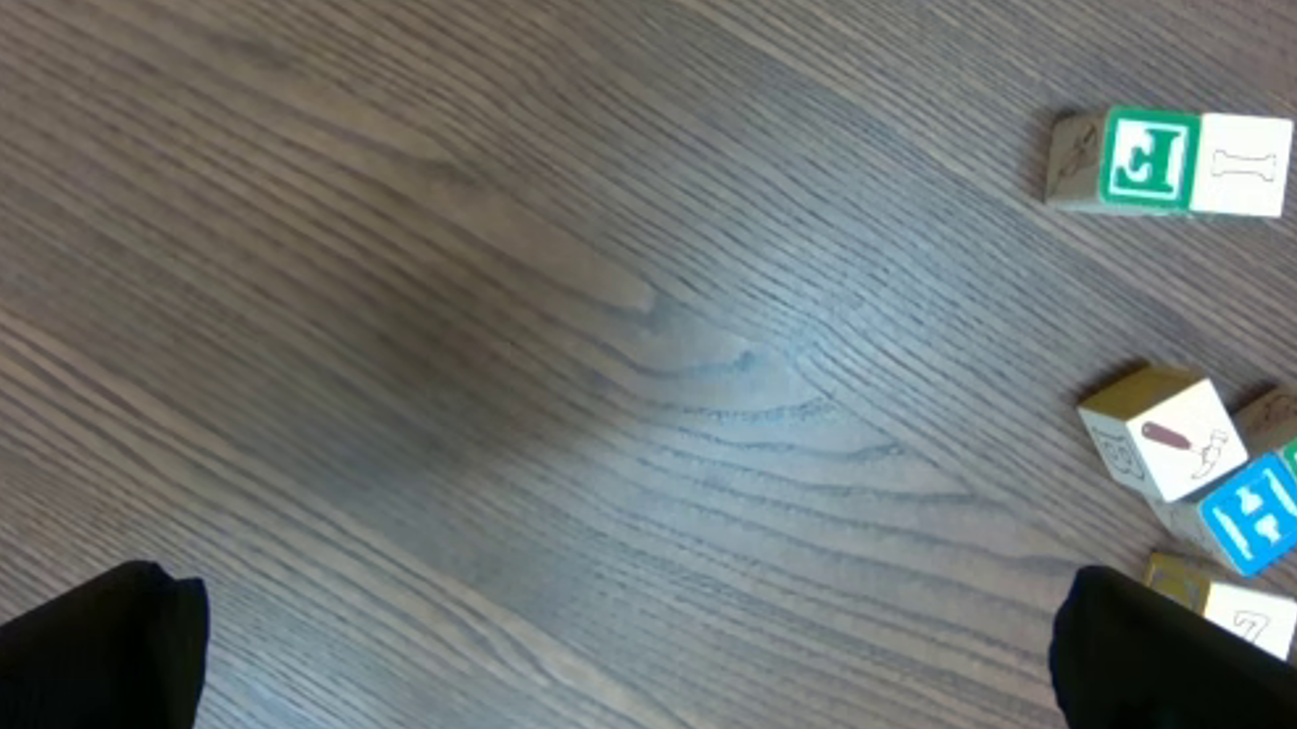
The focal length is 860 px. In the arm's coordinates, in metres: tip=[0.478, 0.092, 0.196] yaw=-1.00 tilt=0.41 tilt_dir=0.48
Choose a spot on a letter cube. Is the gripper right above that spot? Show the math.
Letter cube: pixel (1158, 425)
Spot straight below the gripper: (571, 384)
Error right in the image ≈ 0.187 m
Error up in the image ≈ -0.007 m
Image right, in the arm's axes = (cos(yaw), sin(yaw)) = (cos(-1.00), sin(-1.00)) = (0.540, -0.841)
Image up, in the arm's axes = (-sin(yaw), cos(yaw)) = (0.841, 0.540)
Move = error right × image right + error up × image up = 0.187 × (0.540, -0.841) + (-0.007) × (0.841, 0.540) = (0.095, -0.161) m
Goal = tip + move = (0.478, 0.092) + (0.095, -0.161) = (0.573, -0.069) m
Length of the move = √(0.095² + (-0.161)²) = 0.187 m
Lined up (within 0.02 m)? 0.187 ≥ 0.02, so no
